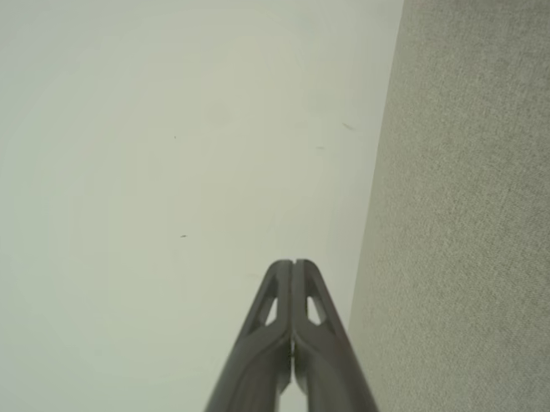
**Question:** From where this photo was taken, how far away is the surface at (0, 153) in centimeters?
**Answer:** About 52.0cm.

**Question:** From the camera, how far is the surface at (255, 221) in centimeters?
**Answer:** About 58.3cm.

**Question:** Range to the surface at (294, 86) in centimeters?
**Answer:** About 51.9cm.

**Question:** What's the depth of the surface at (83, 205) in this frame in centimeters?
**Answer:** About 55.4cm.

